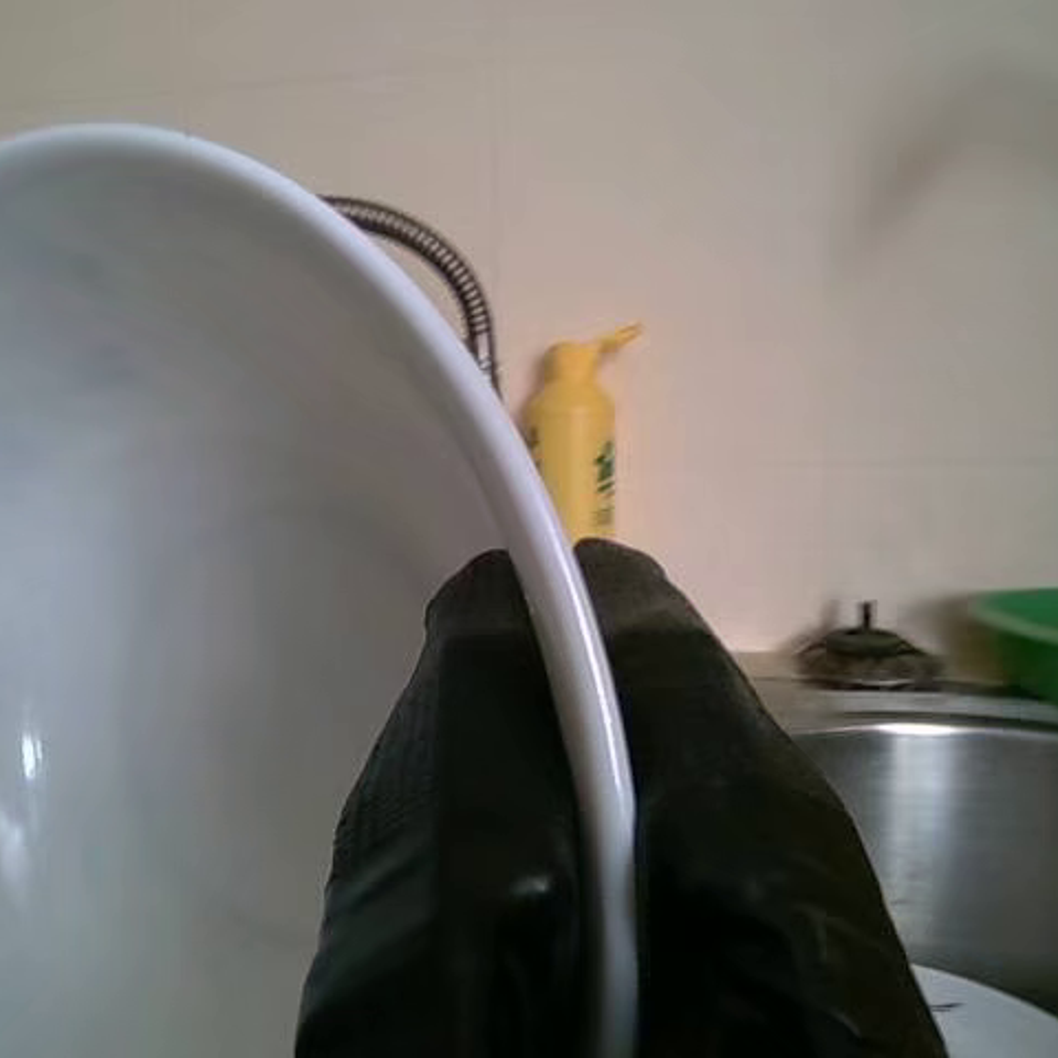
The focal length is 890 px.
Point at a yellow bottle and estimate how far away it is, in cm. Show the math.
Pixel: (569, 424)
Edge pixels: (525, 422), (614, 434)
Span in the image = sqrt((614 - 525)^2 + (434 - 422)^2) = 90 px
Real span: about 5.1 cm
Depth = focal length * real span / span in the image = 890 * 5.1 / 90 = 50.4 cm
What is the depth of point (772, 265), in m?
0.51
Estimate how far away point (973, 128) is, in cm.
49.6
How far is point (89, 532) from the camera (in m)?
0.13
